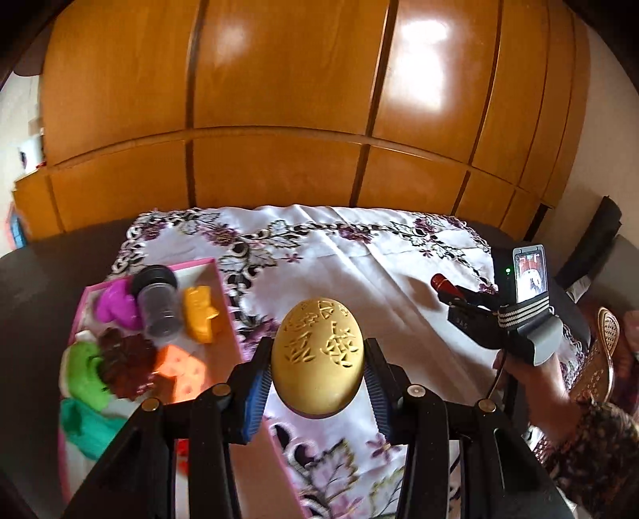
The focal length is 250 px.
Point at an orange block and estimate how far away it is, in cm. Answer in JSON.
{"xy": [187, 372], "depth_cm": 16.9}
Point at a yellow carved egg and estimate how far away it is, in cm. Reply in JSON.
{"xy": [318, 348], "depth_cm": 9.7}
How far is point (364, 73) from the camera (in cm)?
37.6
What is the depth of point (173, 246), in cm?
33.2
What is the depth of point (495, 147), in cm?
58.1
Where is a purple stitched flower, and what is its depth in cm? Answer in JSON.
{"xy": [382, 447], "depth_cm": 16.3}
